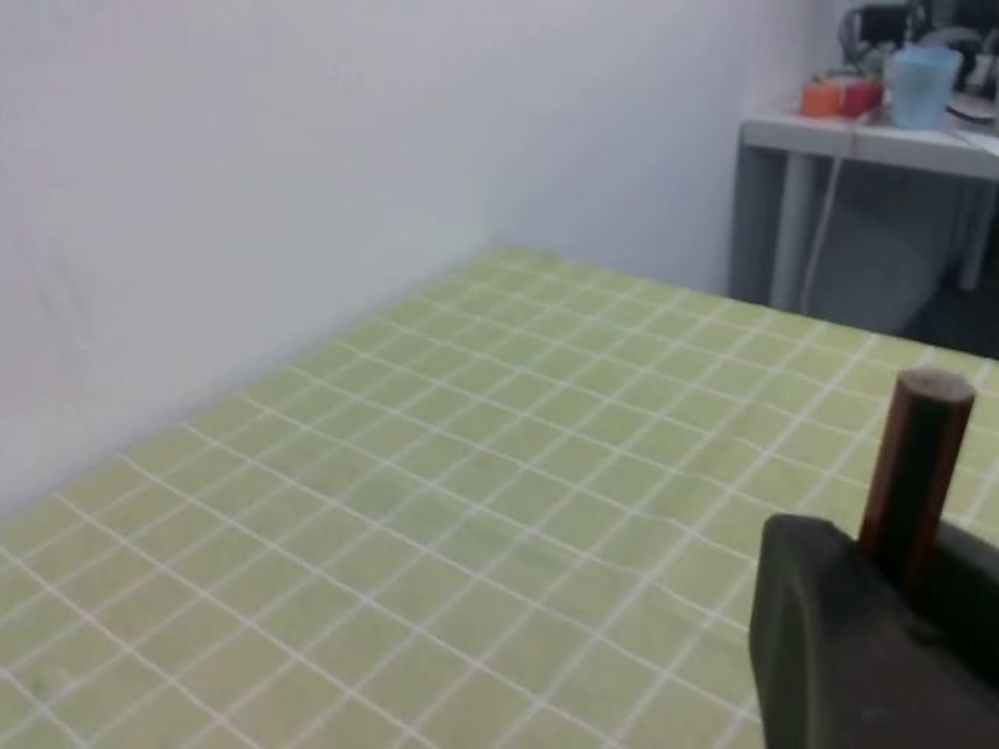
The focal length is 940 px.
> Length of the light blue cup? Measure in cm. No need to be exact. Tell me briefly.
close to 9 centimetres
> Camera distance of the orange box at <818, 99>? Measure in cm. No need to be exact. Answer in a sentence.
It's 119 centimetres away.
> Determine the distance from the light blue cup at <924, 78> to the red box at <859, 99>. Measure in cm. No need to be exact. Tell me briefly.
Close to 10 centimetres.
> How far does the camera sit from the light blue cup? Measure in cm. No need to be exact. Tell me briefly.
109 centimetres or so.
